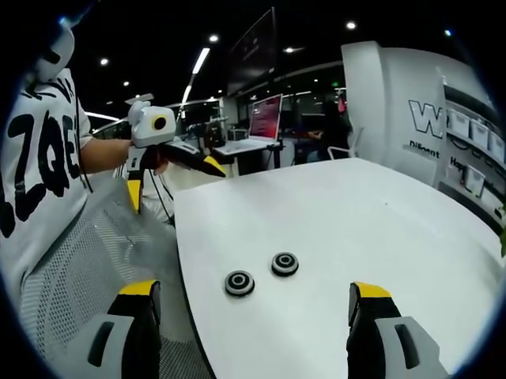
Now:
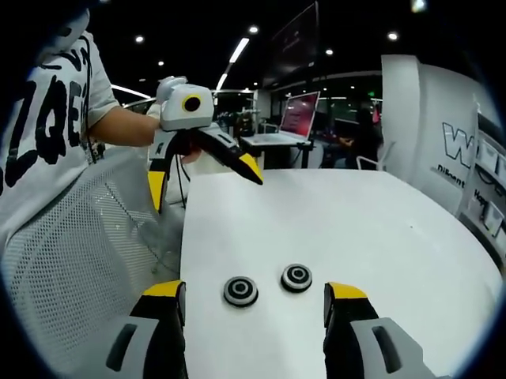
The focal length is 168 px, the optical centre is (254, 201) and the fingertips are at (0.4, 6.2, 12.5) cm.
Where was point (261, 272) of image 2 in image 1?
[253, 263]
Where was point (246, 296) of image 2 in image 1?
[244, 286]
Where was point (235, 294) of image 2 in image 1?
[234, 285]
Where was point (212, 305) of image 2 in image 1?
[216, 297]
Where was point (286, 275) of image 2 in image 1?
[275, 263]
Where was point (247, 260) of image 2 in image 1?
[238, 255]
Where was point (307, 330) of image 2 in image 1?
[303, 309]
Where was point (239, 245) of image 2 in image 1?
[229, 245]
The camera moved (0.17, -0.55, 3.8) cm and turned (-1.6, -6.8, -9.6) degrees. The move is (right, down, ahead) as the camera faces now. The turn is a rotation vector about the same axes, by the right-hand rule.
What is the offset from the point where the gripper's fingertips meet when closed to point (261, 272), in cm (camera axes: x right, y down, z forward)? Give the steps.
Match in image 1: (253, 263)
Lens distortion: small
Without the rotation = (253, 263) rotated by (1.6, 6.8, 9.6) degrees = (263, 259)
Shift in y = 259 - 272 = -13 px
Pixels from centre = 259 - 201 = 58 px
Depth = (focal length * move down - pixels from centre * move ahead) / shift = (168 * (-0.55) - 58 * 3.8) / (-13) = (-92.4 - 220.4) / (-13) = -312.8 / (-13) = 24.1 cm
Right of the camera ≈ 1.0 cm
Down from the camera ≈ 10.9 cm
Offset = (right, down, depth) - fingertips = (1.0, 10.9, 24.1) - (0.4, 6.2, 12.5) = (0.6, 4.7, 11.6) cm
Between the fingers? no
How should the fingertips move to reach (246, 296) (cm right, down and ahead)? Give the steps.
Match in image 1: (244, 286)
Lens distortion: too large to triangulate
Estimated depth ≈ 17.8 cm
Right of the camera ≈ -1.0 cm
Down from the camera ≈ 11.5 cm
Offset = (right, down, depth) - fingertips = (-1.0, 11.5, 17.8) - (0.4, 6.2, 12.5) = (-1.4, 5.3, 5.3) cm
Between the fingers? no
